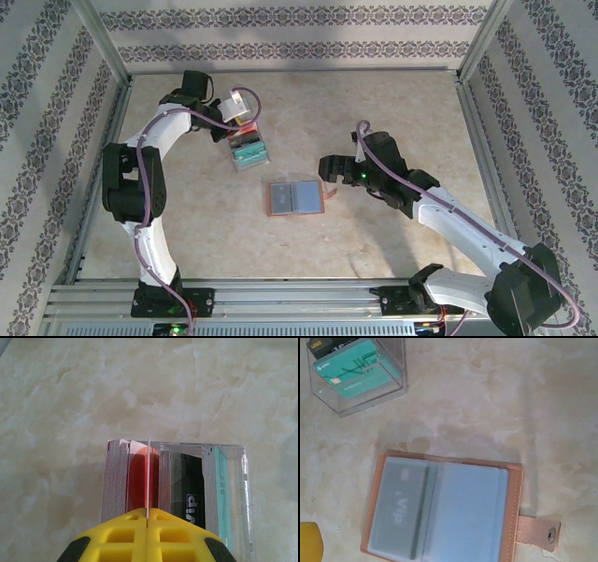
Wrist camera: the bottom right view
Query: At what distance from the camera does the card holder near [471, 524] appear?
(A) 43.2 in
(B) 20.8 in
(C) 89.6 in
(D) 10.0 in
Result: (D)
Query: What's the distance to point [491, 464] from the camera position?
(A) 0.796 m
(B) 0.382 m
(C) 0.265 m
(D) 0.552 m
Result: (C)
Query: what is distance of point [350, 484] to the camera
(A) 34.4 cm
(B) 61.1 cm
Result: (A)
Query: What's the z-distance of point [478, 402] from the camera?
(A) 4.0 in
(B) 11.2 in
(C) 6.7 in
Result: (B)
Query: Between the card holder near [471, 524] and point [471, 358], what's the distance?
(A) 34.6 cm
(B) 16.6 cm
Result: (B)
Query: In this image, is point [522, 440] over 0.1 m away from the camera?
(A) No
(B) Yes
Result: (B)
